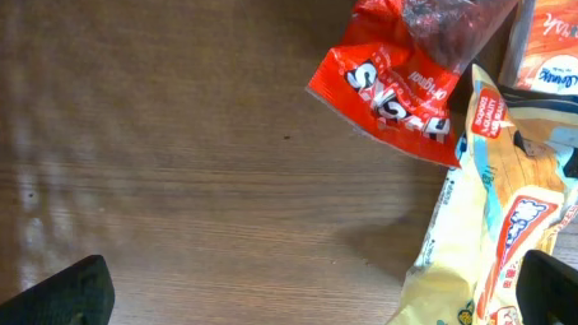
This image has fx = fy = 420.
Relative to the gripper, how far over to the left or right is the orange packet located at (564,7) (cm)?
15 centimeters to the right
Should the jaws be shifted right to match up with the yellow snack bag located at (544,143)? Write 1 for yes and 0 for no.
1
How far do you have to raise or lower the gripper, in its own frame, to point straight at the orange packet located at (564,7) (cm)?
3 centimeters up
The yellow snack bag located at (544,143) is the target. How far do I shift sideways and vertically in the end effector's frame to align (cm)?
13 centimeters to the right, 4 centimeters down
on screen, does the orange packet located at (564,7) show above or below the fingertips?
above
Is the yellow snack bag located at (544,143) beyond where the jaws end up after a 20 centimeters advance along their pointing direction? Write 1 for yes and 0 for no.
0
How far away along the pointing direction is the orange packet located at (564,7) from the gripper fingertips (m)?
0.19 meters
